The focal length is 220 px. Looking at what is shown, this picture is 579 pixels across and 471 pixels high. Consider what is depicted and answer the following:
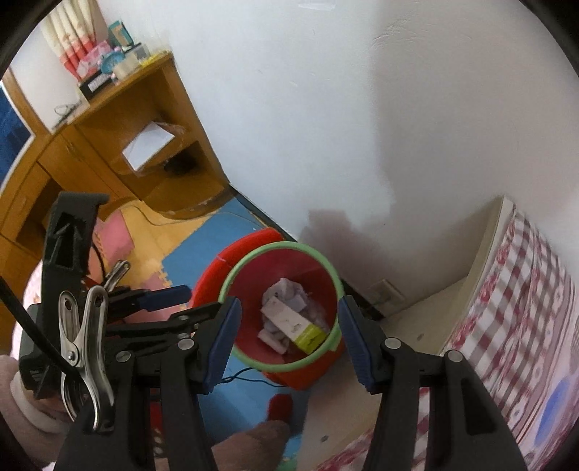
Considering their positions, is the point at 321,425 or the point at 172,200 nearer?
the point at 321,425

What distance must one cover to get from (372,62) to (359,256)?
0.44 m

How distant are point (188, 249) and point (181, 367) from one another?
42.17 inches

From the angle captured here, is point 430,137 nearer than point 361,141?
Yes

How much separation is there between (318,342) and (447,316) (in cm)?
27.7

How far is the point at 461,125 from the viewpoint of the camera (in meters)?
0.14

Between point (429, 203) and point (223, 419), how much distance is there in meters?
1.01

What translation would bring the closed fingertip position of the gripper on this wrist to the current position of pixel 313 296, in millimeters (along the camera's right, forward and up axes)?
(61, 446, -104)

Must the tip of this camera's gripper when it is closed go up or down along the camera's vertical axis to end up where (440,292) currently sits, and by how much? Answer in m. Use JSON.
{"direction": "down", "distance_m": 0.046}

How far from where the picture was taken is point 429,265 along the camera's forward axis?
1.092ft

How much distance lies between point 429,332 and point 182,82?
86.1cm

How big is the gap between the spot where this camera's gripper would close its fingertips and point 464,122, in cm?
22.0

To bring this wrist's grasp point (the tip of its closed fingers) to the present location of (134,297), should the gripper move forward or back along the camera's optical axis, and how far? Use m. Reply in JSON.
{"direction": "forward", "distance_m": 0.032}

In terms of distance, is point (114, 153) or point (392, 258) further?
point (114, 153)

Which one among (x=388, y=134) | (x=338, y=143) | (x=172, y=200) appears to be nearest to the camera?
(x=388, y=134)

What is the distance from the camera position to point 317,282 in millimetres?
549

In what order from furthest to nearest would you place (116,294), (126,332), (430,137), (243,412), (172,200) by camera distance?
(172,200) > (243,412) > (430,137) > (116,294) > (126,332)

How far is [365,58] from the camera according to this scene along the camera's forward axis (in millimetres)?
163

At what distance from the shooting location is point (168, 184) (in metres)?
1.08

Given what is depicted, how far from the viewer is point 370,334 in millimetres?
82

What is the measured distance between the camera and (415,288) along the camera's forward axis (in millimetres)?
418

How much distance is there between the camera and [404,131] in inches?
8.07

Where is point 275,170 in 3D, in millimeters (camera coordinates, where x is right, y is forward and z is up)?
(-35, 537, 181)

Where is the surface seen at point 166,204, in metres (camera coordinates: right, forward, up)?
(-0.654, 1.040, 0.201)

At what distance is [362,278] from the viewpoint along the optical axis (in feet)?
2.00

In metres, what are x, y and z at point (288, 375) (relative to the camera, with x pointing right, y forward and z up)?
(-0.003, 0.520, -0.352)

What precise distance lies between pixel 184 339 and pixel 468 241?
12.63 inches
